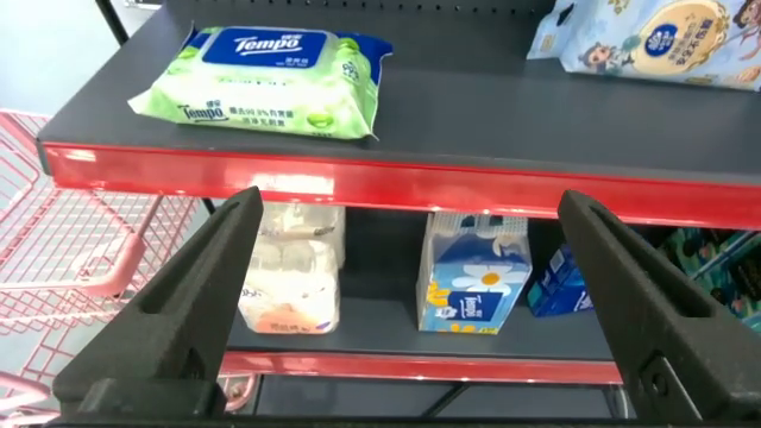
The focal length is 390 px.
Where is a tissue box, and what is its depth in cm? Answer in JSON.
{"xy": [477, 255], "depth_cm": 51.6}
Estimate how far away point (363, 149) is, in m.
0.317
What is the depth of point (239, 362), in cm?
63.7
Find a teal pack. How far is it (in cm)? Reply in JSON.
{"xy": [674, 41], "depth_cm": 37.9}
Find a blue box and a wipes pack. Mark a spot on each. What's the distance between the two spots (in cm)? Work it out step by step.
Blue box: pixel (559, 296), depth: about 63.1 cm
Wipes pack: pixel (252, 77), depth: about 30.1 cm
Gap in the image plane: about 46.1 cm
Depth gap = 63.1 - 30.1 = 33.0 cm
Total distance = sqrt(gap in the image plane^2 + depth gap^2) = sqrt(46.1^2 + 33.0^2) = 56.7 cm
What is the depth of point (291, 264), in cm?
55.6
